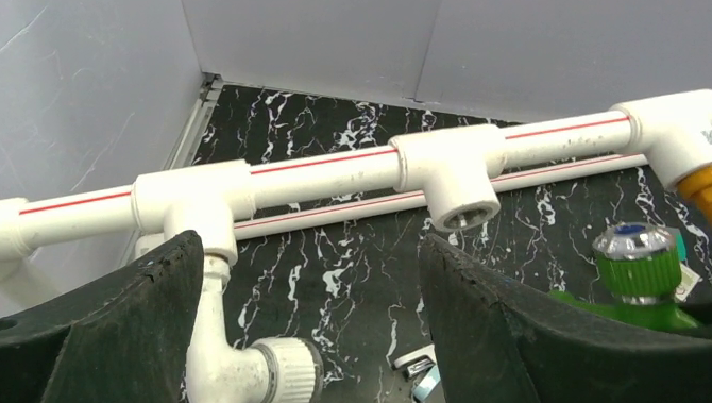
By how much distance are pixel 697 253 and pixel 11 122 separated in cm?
88.6

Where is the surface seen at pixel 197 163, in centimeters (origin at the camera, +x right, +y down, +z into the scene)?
(-25.9, -6.2, 72.5)

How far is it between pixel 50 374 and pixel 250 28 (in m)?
0.76

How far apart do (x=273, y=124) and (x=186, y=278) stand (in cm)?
67.9

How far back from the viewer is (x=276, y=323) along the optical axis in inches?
23.57

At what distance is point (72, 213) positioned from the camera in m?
0.23

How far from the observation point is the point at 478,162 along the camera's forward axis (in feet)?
0.87

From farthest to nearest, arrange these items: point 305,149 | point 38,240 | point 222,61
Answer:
point 222,61 → point 305,149 → point 38,240

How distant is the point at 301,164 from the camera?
254 millimetres

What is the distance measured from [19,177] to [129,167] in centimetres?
21.5

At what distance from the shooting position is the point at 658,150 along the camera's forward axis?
0.29 metres

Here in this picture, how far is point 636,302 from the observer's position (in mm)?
256

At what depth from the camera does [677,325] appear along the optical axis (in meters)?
0.26

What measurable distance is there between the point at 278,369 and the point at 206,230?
77 millimetres

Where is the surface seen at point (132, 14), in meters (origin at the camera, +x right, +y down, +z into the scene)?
(-0.299, -0.250, 0.581)

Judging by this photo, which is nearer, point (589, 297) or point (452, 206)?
point (452, 206)

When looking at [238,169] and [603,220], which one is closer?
[238,169]

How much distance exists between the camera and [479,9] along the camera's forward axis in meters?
0.67

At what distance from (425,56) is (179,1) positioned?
1.339 feet

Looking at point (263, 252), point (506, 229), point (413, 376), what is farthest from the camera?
point (506, 229)

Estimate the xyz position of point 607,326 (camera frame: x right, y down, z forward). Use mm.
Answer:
(41, 21, 80)

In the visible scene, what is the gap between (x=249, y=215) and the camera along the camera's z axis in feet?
0.81
